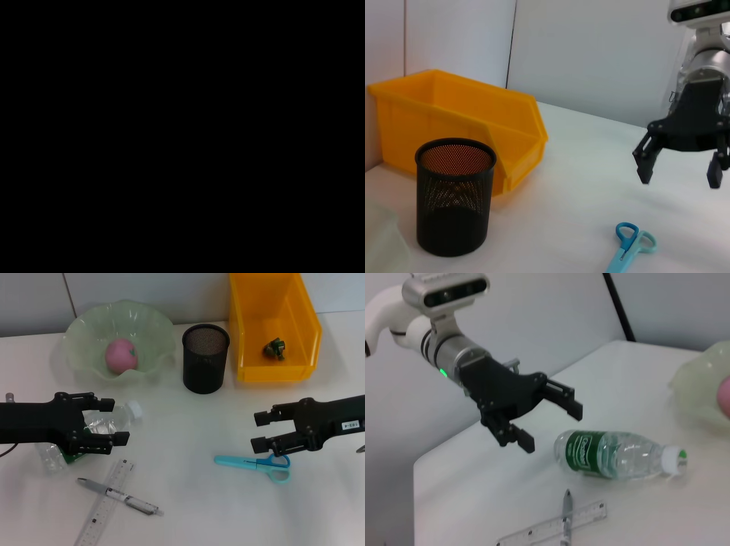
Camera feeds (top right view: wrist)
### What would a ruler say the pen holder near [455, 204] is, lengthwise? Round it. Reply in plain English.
About 0.13 metres, I think.

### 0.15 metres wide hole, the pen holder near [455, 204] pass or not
yes

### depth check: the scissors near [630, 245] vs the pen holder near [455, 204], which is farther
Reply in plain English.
The scissors, I'd say.

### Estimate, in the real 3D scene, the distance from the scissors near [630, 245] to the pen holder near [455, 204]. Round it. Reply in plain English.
roughly 0.22 metres

